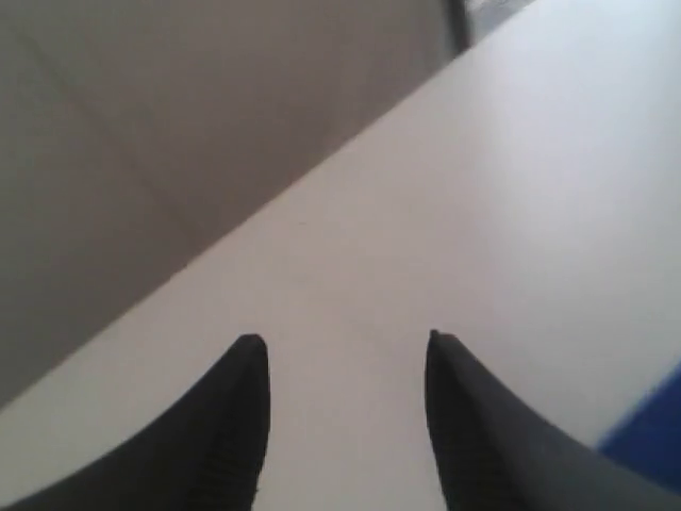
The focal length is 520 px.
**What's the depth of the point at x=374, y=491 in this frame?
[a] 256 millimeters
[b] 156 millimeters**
[a] 256 millimeters

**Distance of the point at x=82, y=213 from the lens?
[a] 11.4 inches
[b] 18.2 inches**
[b] 18.2 inches

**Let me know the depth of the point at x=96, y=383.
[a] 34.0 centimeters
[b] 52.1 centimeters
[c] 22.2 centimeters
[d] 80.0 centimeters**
[a] 34.0 centimeters

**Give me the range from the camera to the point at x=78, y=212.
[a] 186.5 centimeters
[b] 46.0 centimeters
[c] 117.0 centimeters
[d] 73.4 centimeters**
[b] 46.0 centimeters

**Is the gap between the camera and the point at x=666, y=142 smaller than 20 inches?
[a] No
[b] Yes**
[b] Yes

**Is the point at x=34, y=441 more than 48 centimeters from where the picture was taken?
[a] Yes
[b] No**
[b] No

